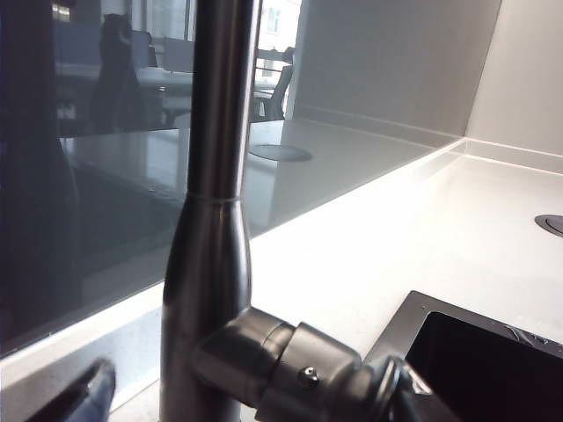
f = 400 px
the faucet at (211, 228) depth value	16 centimetres
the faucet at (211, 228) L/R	Left
